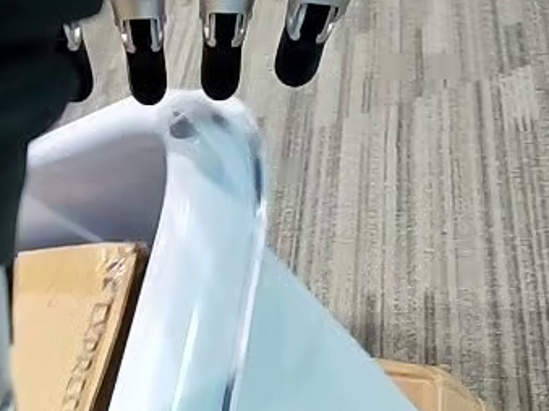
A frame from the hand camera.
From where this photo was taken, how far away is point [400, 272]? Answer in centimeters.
59.5cm

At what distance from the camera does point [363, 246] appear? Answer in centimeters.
63.5cm

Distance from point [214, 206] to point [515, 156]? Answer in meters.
0.542m

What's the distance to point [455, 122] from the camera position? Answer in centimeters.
65.1cm

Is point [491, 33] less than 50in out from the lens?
yes

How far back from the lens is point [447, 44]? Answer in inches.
28.1in

